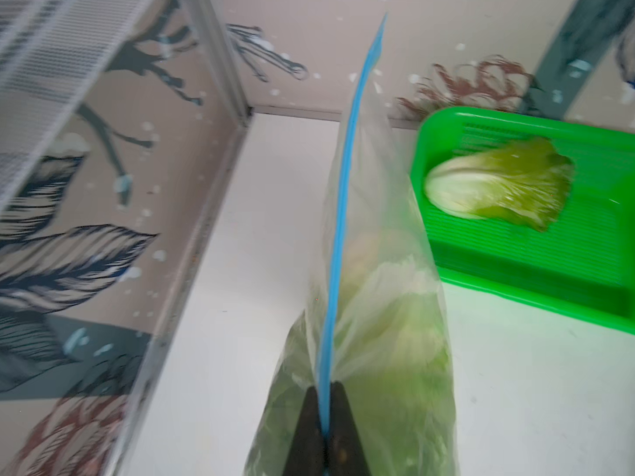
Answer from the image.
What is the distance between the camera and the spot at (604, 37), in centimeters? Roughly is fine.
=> 42cm.
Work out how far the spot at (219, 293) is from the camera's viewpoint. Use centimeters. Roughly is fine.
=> 47cm.
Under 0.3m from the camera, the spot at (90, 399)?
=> No.
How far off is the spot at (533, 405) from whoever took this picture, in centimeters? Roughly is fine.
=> 38cm.
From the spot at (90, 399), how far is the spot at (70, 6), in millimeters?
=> 432mm.
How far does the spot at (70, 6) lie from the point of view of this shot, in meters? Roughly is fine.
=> 0.25m.
